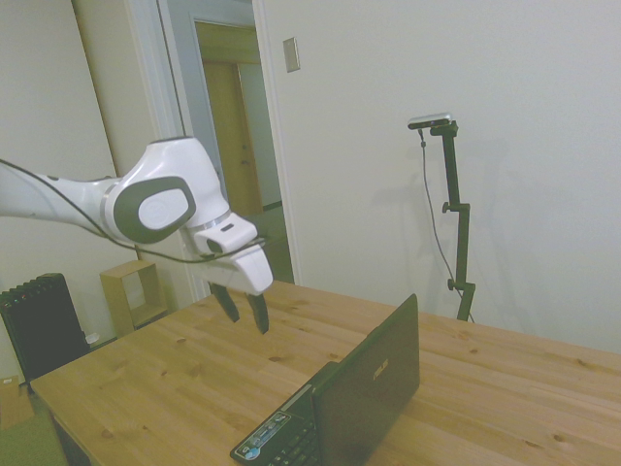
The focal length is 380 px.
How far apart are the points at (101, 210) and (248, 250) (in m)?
0.211
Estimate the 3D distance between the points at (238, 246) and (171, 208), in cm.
10.9
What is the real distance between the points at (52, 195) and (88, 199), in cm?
4.6
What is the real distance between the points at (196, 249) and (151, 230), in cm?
10.6
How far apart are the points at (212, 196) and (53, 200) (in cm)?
21.1
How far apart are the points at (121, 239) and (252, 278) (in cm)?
19.0
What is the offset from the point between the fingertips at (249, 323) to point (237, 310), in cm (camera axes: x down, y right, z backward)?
-2.0, -2.8, -2.6
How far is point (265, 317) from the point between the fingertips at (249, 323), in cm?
5.7
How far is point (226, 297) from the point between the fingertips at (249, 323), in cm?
6.5
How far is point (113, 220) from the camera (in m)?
0.503
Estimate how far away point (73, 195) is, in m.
0.547
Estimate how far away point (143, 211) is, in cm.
49.6
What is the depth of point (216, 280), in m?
0.663
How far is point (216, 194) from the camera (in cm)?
59.3
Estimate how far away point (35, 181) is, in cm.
50.7
